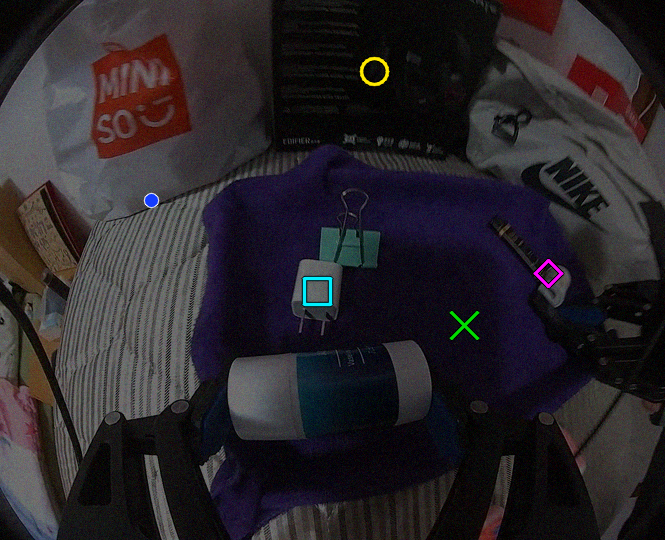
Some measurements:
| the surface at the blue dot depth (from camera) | 19 centimetres |
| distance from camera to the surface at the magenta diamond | 18 centimetres |
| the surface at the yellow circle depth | 17 centimetres |
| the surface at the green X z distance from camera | 17 centimetres |
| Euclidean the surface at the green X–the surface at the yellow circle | 24 centimetres |
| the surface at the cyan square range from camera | 14 centimetres |
